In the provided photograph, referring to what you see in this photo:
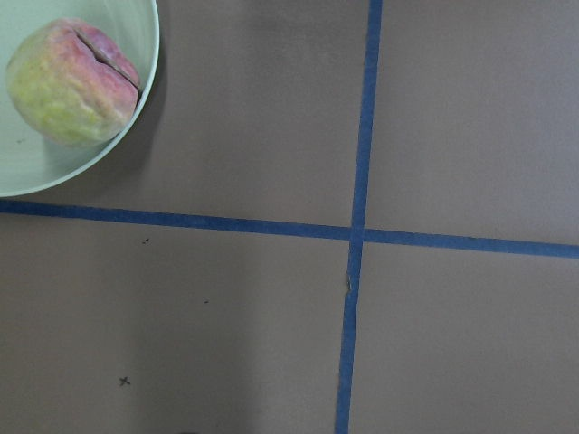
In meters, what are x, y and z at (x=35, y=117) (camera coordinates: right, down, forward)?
(-0.155, -0.059, 0.254)

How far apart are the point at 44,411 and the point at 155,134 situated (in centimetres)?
22.7

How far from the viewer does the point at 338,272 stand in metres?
0.32

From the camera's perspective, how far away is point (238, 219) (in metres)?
0.32

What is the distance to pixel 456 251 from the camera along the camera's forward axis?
0.32m

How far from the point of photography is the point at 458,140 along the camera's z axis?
1.061 feet

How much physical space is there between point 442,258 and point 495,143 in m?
0.10

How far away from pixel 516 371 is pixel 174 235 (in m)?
0.28

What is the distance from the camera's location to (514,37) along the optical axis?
1.068ft

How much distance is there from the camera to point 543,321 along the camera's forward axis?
322mm

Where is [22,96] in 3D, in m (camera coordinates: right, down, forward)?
(-0.159, -0.071, 0.247)

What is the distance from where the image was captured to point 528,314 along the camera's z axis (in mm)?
322

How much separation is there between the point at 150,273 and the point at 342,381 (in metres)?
0.17

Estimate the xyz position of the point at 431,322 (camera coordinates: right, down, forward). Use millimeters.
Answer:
(108, 82, 320)

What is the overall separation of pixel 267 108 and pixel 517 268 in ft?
0.75

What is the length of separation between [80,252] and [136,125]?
10.6 cm

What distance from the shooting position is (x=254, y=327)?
31.9cm

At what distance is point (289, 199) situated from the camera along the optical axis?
321mm
